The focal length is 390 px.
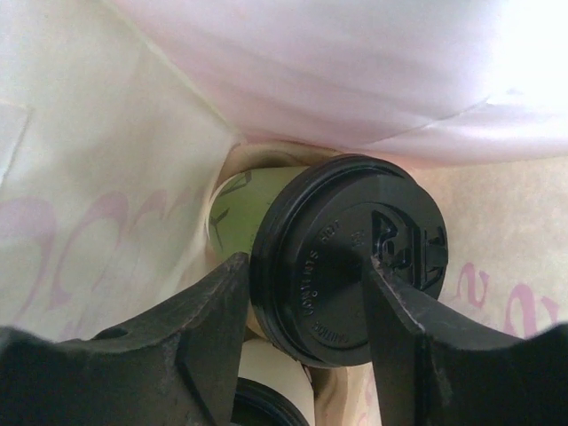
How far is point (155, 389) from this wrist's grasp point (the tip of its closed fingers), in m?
0.093

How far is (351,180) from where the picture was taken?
0.150 meters

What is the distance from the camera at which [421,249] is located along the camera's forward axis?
0.167 m

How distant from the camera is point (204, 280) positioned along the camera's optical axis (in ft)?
0.387

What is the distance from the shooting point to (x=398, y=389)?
0.085 meters

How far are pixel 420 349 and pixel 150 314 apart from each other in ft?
0.200

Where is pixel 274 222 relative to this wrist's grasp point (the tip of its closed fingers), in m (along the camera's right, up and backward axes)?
(-0.012, 0.016, 0.003)

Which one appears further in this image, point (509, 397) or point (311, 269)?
point (311, 269)

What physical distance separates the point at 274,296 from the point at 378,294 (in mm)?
46

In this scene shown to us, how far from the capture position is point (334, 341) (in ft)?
0.508

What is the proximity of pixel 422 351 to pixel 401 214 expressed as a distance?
0.336 feet

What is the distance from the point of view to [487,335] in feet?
0.232

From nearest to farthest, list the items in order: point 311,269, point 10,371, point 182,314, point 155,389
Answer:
point 10,371
point 155,389
point 182,314
point 311,269

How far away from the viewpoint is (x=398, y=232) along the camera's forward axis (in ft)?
0.534

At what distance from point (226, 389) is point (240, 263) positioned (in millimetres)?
42

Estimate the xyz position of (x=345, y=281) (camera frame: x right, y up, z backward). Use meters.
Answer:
(0.025, -0.027, -0.152)

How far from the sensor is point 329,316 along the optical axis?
0.151 m

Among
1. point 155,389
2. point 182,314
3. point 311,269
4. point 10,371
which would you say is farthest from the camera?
point 311,269

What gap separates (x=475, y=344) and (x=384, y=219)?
0.098 m

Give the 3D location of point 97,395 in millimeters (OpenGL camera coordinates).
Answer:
(-24, -24, -51)

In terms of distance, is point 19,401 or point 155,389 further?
point 155,389

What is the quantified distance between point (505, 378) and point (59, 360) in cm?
5.1

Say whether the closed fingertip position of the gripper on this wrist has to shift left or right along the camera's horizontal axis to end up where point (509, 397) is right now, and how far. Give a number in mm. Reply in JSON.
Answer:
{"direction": "right", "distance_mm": 19}

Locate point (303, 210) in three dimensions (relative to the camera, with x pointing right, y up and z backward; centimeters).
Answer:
(0.8, 0.1, -14.6)

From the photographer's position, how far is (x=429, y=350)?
6.4 centimetres

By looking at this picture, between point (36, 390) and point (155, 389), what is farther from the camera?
point (155, 389)
